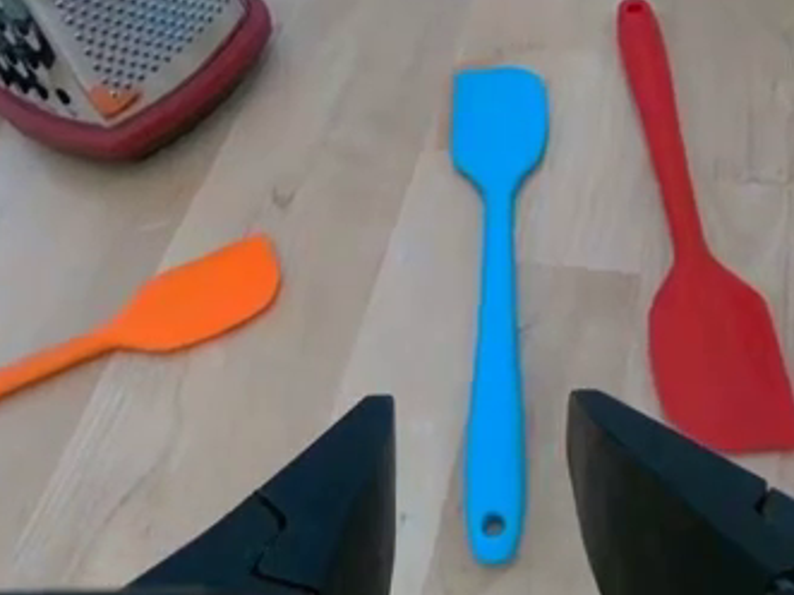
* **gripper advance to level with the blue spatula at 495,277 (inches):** 6
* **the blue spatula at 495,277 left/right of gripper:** right
